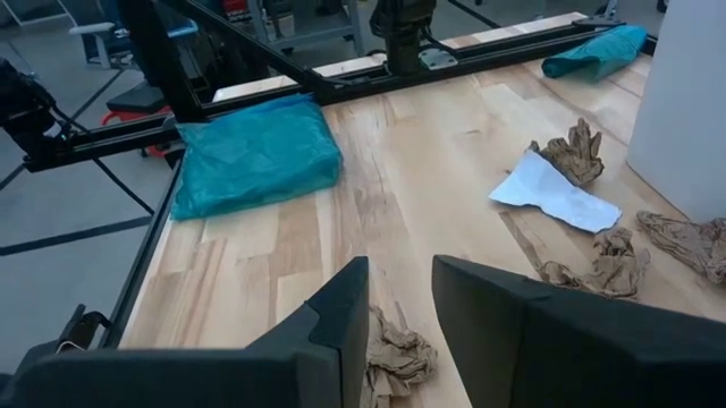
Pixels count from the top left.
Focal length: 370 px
Q1. I want to know the distance between the gripper fingertips and the scrap near (397,354). Report lengths in cm.
A1. About 16.4cm

